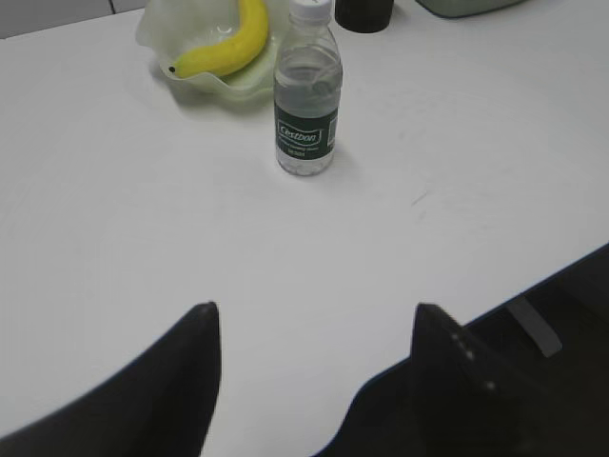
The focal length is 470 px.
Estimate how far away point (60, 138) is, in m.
0.490
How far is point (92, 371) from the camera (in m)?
0.345
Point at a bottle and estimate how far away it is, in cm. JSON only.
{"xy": [307, 67], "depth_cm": 38.1}
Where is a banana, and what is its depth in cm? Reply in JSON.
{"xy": [225, 57], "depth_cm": 52.9}
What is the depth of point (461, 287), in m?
0.401
